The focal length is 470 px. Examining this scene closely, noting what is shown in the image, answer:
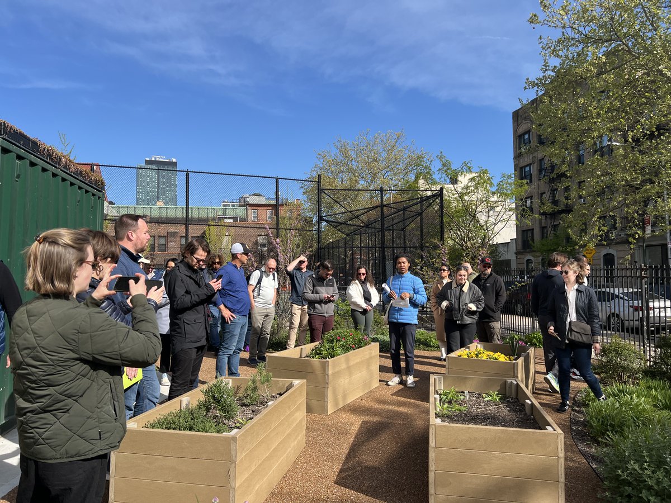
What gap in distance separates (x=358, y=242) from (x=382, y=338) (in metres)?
8.18

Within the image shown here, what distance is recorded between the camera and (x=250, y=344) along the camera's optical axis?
26.5ft

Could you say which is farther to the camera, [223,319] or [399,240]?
[399,240]

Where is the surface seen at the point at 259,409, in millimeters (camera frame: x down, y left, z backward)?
(1336, 638, -3930)

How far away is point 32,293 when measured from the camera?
15.7 ft

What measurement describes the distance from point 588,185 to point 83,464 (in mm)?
17793

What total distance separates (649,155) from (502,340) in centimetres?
921

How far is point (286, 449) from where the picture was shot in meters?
3.79

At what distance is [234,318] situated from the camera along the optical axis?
5977 millimetres

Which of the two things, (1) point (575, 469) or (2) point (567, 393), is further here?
(2) point (567, 393)

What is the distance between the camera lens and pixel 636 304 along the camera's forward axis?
10117 millimetres

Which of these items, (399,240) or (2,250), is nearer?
(2,250)

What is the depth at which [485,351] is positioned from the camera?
6270mm

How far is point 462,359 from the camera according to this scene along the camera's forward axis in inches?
230

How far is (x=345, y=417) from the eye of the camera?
5309 mm

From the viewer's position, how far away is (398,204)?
2052cm

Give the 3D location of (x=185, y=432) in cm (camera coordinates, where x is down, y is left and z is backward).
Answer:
(114, 94, -293)

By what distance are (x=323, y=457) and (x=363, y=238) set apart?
14.2m

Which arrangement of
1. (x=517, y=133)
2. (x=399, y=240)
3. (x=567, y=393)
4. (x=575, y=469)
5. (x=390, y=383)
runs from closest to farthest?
1. (x=575, y=469)
2. (x=567, y=393)
3. (x=390, y=383)
4. (x=399, y=240)
5. (x=517, y=133)

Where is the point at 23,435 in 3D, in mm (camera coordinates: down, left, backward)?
(785, 1334, -1992)

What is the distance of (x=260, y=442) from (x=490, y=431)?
156 cm

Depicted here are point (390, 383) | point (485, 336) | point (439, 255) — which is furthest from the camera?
point (439, 255)

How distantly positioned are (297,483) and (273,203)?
1071 centimetres
